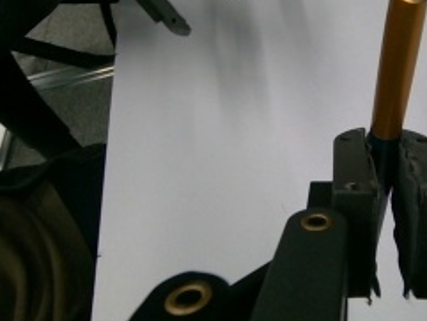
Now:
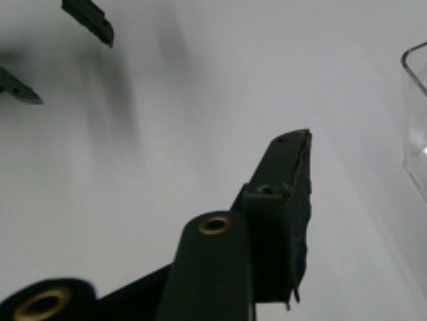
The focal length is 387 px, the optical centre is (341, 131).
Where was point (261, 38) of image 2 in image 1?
[377, 16]
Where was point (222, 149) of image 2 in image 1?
[331, 115]
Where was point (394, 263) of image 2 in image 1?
out of view
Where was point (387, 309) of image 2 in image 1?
out of view
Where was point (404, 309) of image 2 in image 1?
out of view
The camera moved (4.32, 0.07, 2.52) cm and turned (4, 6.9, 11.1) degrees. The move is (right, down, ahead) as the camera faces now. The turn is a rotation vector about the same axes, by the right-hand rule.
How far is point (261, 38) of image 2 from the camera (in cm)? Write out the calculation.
Match in image 1: (377, 16)
Lens distortion: small
With the camera's turn undone = (377, 16) rotated by (-4, -6.9, -11.1) degrees = (311, 45)
Disparity in x = 311 − 261 = 50 px
Pixels from centre = 311 − 341 = -30 px
Depth = (focal length × move right − pixels from centre × move ahead) / disparity = (387 × 4.32 − (-30) × 2.52) / 50 = (1671.84 − (-75.6)) / 50 = 1747.44 / 50 = 34.9 cm
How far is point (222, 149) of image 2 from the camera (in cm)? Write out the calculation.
Match in image 1: (331, 115)
Lens distortion: small
With the camera's turn undone = (331, 115) rotated by (-4, -6.9, -11.1) degrees = (284, 149)
Disparity in x = 284 − 222 = 62 px
Pixels from centre = 284 − 341 = -57 px
Depth = (focal length × move right − pixels from centre × move ahead) / disparity = (387 × 4.32 − (-57) × 2.52) / 62 = (1671.84 − (-143.64)) / 62 = 1815.48 / 62 = 29.3 cm
